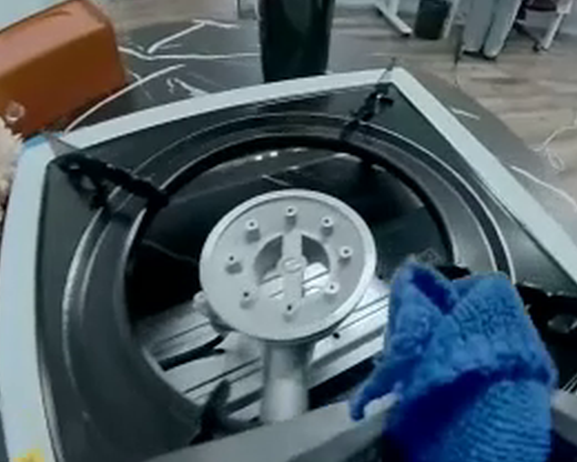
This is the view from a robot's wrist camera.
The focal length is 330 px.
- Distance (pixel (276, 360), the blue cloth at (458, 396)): 0.066 m
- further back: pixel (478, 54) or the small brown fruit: No small brown fruit in this image
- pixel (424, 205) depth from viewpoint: 0.151 m
